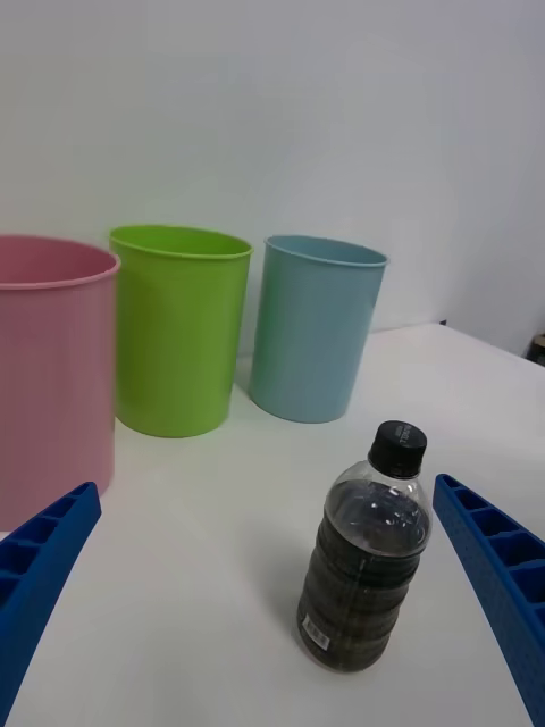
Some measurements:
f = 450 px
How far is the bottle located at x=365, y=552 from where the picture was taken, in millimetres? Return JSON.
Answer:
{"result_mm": 268}
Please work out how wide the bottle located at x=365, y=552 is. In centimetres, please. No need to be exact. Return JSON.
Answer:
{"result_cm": 6}
